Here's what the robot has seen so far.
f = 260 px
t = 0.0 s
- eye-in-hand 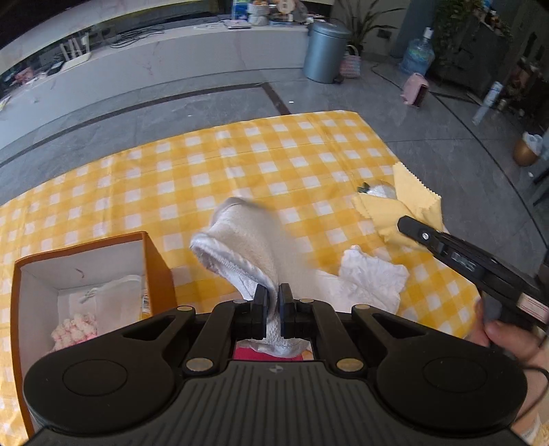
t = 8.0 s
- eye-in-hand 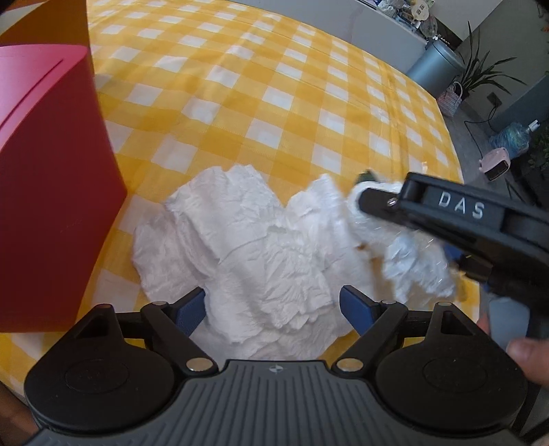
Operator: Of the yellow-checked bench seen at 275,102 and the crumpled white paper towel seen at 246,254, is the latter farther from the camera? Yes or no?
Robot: no
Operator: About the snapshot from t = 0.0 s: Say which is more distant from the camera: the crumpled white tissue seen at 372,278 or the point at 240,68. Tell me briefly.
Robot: the point at 240,68
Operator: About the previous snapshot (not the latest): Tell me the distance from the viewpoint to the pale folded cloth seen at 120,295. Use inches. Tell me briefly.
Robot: Approximately 11.8 in.
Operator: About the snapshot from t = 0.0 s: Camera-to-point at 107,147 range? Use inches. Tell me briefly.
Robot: Roughly 38.7 in.
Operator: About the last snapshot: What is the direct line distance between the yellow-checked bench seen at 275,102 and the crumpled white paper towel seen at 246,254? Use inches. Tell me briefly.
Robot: Around 6.5 in, point to point.
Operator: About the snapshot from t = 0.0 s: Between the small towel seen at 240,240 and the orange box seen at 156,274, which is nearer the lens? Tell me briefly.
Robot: Closer: the small towel
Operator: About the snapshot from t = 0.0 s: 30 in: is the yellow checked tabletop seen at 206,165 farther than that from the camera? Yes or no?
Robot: no
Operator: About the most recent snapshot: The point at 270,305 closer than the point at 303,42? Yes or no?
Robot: yes
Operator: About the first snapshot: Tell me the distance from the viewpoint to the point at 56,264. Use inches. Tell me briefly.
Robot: It's roughly 9.1 in from the lens.
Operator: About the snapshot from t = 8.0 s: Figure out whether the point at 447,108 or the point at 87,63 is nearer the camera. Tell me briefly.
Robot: the point at 87,63
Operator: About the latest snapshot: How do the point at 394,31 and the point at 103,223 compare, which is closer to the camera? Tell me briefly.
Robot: Pretty sure it's the point at 103,223.
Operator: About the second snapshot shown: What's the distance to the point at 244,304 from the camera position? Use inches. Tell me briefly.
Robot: Approximately 5.4 in.
